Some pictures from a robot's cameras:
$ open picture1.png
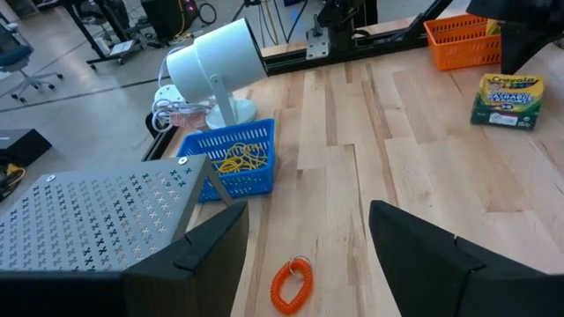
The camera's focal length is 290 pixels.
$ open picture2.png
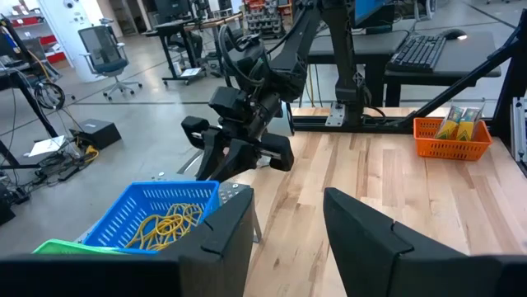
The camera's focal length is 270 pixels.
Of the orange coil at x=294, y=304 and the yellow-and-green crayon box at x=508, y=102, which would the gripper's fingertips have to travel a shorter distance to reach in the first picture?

The orange coil

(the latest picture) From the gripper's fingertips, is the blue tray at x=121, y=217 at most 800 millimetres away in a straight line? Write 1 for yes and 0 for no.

1

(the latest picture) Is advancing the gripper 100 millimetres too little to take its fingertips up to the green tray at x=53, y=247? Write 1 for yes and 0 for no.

1

